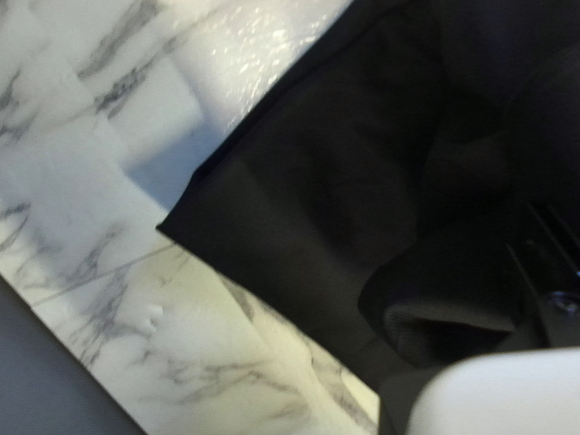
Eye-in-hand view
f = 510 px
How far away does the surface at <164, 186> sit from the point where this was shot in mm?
339 mm
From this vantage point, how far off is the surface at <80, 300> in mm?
399 mm
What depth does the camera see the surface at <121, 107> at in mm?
320 mm
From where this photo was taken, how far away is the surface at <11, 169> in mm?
357 mm
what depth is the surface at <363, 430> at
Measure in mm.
403 mm
